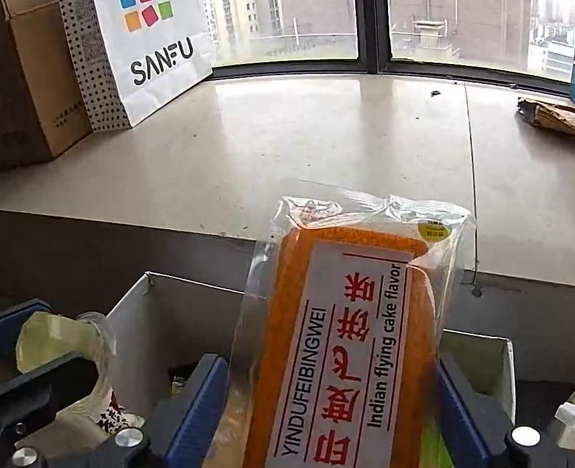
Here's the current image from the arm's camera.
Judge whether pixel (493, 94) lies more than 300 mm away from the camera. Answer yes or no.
yes
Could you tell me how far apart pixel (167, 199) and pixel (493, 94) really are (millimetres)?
about 535 mm
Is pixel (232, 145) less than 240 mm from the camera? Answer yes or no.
no
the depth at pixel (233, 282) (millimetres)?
about 340 mm
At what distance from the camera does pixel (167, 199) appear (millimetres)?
about 388 mm
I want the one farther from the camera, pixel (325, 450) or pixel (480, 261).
pixel (480, 261)
